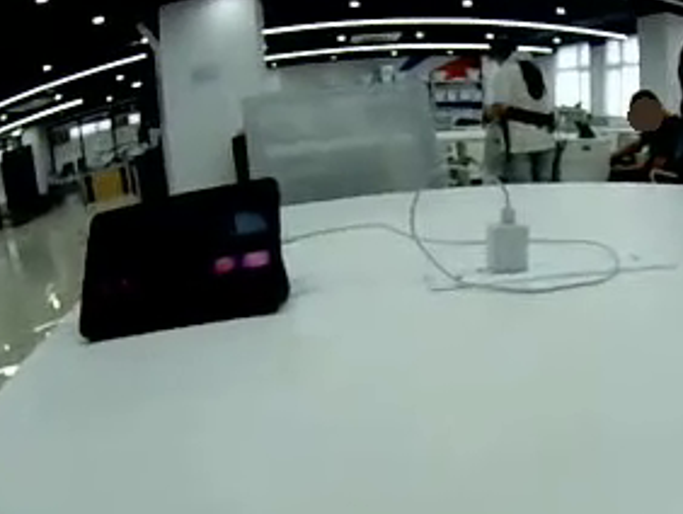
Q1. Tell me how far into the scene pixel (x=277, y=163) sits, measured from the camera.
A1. Approximately 121 cm

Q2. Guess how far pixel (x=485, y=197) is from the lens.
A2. Approximately 103 cm

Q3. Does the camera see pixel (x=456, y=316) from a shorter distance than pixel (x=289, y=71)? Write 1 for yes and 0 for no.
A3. 1

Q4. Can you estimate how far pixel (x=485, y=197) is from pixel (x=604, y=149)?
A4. Approximately 271 cm

